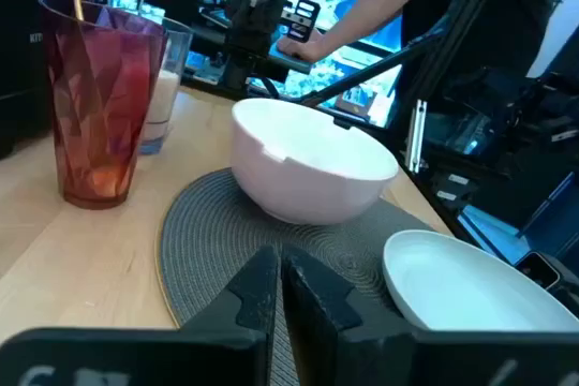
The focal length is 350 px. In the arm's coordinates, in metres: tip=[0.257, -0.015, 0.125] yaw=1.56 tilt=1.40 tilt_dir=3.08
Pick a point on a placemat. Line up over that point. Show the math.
Placemat: pixel (217, 226)
Where the gripper would land: below the image
Error right in the image ≈ 0.002 m
Error up in the image ≈ 0.199 m
Image right, in the arm's axes = (cos(yaw), sin(yaw)) = (cos(1.56), sin(1.56)) = (0.011, 1.000)
Image up, in the arm's axes = (-sin(yaw), cos(yaw)) = (-1.000, 0.011)
Move = error right × image right + error up × image up = 0.002 × (0.011, 1.000) + 0.199 × (-1.000, 0.011) = (-0.199, 0.004) m
Goal = tip + move = (0.257, -0.015) + (-0.199, 0.004) = (0.058, -0.011) m
Distance to move = √((-0.199)² + 0.004²) = 0.199 m
Lined up before the move (within 0.02 m)? 0.199 ≥ 0.02, so no
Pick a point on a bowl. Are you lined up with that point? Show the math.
Bowl: pixel (315, 171)
Where the gripper would land: below the image
Error right in the image ≈ 0.065 m
Error up in the image ≈ 0.182 m
Image right, in the arm's axes = (cos(yaw), sin(yaw)) = (cos(1.56), sin(1.56)) = (0.011, 1.000)
Image up, in the arm's axes = (-sin(yaw), cos(yaw)) = (-1.000, 0.011)
Move = error right × image right + error up × image up = 0.065 × (0.011, 1.000) + 0.182 × (-1.000, 0.011) = (-0.181, 0.067) m
Goal = tip + move = (0.257, -0.015) + (-0.181, 0.067) = (0.076, 0.052) m
Distance to move = √((-0.181)² + 0.067²) = 0.193 m
Lined up (within 0.02 m)? 0.193 ≥ 0.02, so no
